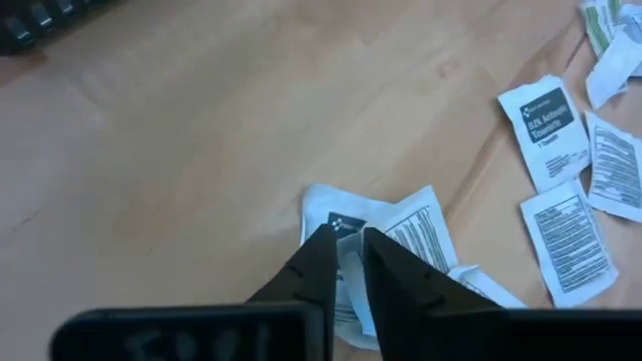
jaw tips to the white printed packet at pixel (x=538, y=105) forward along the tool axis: 7.8 centimetres
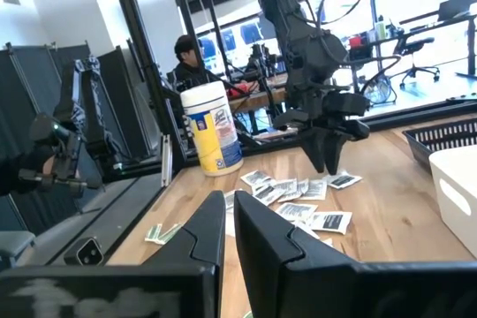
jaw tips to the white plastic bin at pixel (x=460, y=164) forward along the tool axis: 21.7 centimetres
